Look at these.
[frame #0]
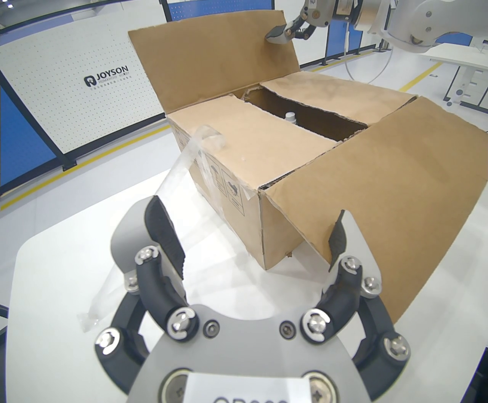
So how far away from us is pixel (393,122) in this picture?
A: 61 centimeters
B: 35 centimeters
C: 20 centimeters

C

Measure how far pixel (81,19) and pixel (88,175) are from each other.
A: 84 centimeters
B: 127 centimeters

B

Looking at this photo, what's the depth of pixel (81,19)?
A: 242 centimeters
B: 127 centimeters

B

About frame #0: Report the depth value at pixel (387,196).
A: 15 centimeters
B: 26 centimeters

A

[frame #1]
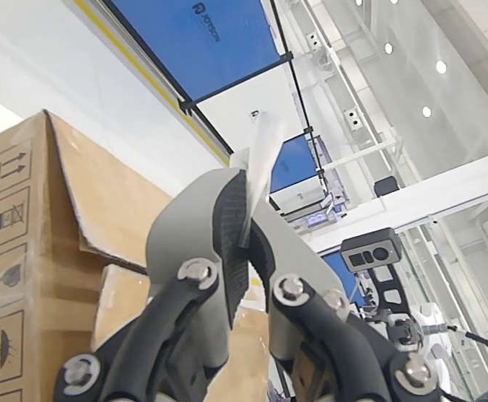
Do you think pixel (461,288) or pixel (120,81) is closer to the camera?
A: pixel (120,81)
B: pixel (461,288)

A

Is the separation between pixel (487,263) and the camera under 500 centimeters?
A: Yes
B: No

B

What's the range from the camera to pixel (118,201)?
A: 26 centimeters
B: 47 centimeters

A

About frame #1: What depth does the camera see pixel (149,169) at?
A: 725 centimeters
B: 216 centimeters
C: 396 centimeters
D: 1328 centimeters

B

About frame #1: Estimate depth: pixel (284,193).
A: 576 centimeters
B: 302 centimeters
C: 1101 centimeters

A

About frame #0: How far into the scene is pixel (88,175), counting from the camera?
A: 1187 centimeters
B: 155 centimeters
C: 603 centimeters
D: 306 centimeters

B

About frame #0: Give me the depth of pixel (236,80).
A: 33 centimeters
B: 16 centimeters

A

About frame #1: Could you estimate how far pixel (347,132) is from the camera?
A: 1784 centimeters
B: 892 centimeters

B

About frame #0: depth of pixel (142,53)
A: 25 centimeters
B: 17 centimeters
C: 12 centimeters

A

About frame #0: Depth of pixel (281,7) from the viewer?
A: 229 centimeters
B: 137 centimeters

A

